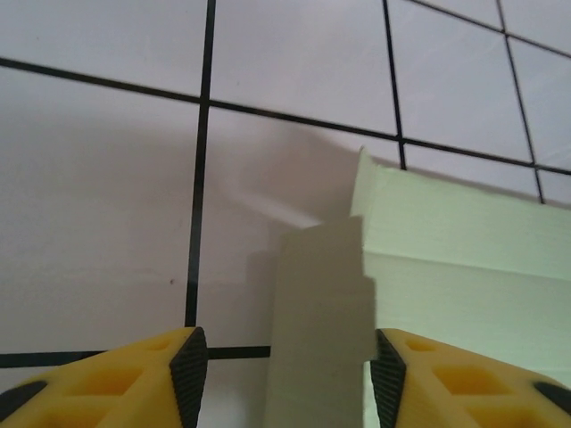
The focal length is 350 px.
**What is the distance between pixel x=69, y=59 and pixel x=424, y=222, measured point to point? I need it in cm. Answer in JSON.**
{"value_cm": 16.8}

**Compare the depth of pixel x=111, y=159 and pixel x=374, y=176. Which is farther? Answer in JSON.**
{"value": "pixel x=374, y=176"}

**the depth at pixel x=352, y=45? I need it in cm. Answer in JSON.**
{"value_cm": 18.8}

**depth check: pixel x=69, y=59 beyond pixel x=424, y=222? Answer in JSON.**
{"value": false}

